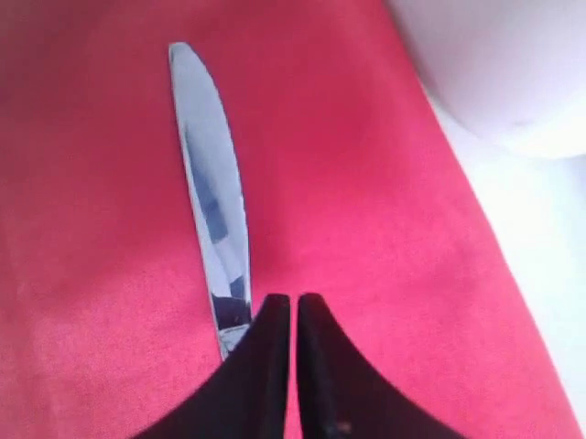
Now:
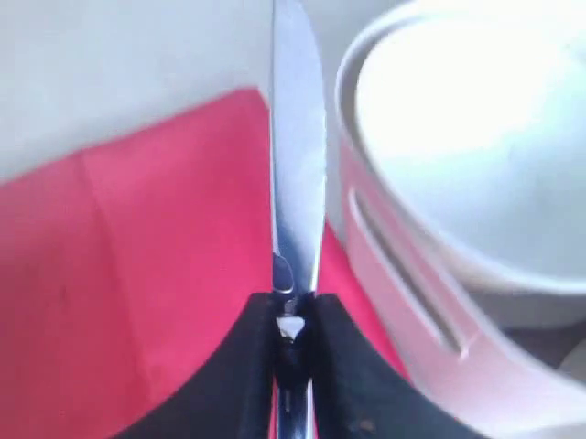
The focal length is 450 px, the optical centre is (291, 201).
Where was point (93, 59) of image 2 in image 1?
out of view
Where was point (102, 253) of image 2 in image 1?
out of view
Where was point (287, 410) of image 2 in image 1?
moved
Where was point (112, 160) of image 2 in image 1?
out of view
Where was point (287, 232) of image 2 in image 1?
moved
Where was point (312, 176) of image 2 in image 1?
moved
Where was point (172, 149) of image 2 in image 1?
out of view
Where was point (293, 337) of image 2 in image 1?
moved
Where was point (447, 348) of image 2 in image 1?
out of view
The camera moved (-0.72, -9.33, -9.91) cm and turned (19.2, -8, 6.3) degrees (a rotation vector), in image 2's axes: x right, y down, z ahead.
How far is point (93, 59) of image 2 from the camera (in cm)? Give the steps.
Same point in image 1: out of view, so can't triangulate
Depth ≈ 41.6 cm
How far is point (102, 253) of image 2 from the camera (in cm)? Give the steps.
Same point in image 1: out of view, so can't triangulate
Depth ≈ 31.0 cm
